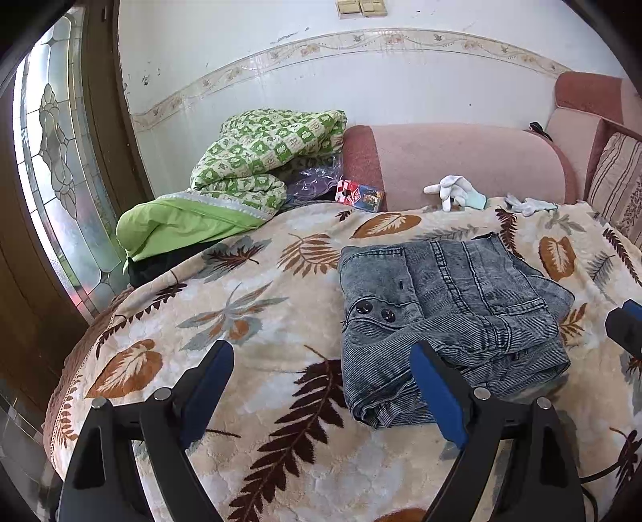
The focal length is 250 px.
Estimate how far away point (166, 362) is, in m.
0.269
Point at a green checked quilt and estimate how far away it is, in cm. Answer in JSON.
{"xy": [256, 160], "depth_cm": 53.2}
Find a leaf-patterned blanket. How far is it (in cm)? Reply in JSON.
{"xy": [248, 317], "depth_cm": 32.3}
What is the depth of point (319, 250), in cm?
44.6
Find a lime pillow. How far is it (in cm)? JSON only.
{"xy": [180, 225], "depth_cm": 47.5}
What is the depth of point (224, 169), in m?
0.505
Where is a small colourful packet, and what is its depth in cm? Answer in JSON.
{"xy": [359, 194], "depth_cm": 58.7}
